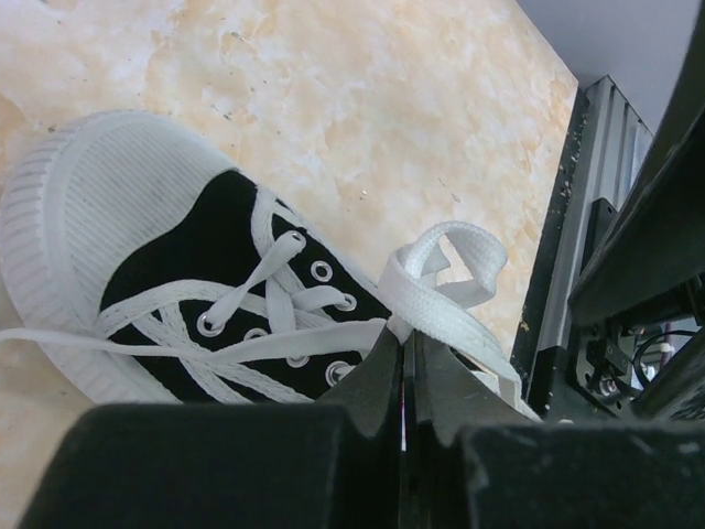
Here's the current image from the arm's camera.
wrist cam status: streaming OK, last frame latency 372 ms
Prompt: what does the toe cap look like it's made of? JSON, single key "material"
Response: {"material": "rubber"}

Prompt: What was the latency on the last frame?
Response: The last frame latency was 372 ms.

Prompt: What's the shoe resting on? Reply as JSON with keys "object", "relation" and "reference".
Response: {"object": "shoe", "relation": "on", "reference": "marbled beige surface"}

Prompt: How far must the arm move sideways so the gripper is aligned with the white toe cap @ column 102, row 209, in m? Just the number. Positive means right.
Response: -0.097

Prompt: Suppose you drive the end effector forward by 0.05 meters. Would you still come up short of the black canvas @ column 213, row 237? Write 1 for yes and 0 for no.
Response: 0

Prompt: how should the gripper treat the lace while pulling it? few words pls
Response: pull gently, avoid snagging

